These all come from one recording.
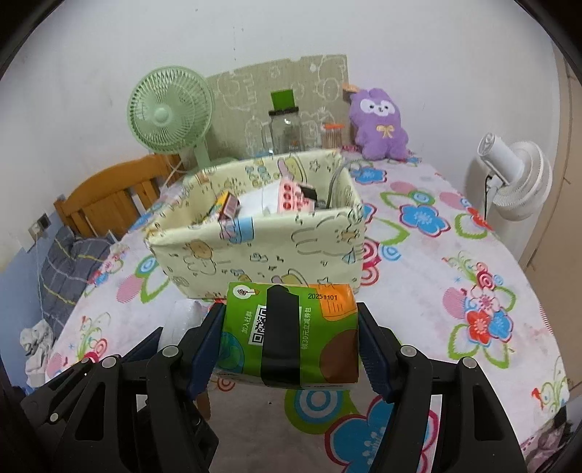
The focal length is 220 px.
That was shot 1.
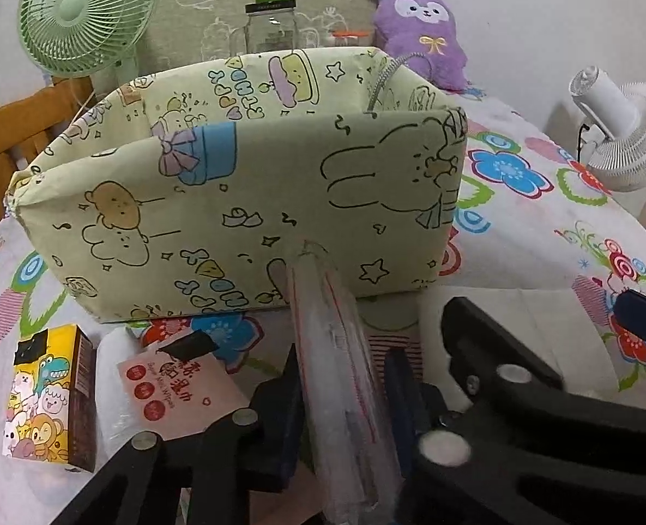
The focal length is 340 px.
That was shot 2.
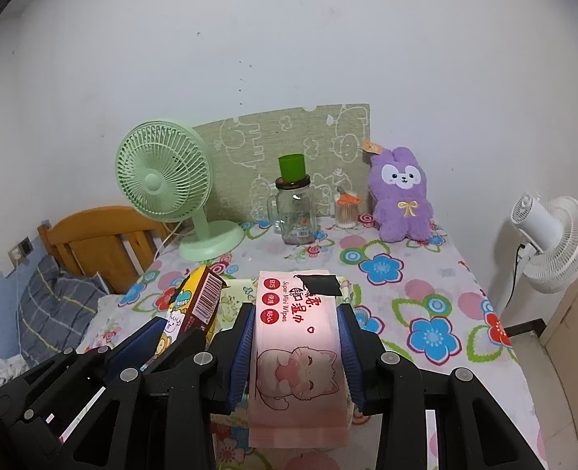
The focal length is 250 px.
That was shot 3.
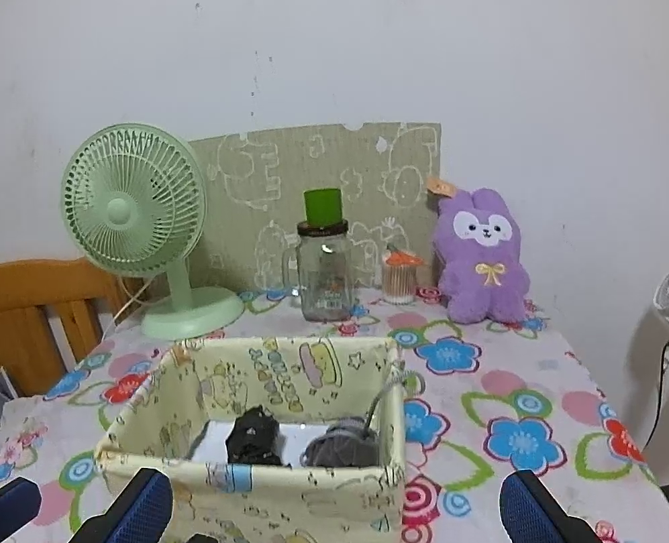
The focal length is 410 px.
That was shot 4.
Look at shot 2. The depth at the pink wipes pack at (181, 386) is 11.0 cm.
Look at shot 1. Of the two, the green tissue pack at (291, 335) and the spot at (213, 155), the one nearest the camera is the green tissue pack at (291, 335).
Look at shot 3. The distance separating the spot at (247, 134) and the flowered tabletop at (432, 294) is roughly 53.0 cm.
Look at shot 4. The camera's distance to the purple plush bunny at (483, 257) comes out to 56.1 cm.
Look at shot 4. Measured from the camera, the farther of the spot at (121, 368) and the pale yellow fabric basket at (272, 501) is the spot at (121, 368).
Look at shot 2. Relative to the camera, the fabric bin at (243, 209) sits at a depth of 12.0 cm.
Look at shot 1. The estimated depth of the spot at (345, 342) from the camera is 9.4 cm.
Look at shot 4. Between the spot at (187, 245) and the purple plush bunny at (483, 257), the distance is 40.5 cm.
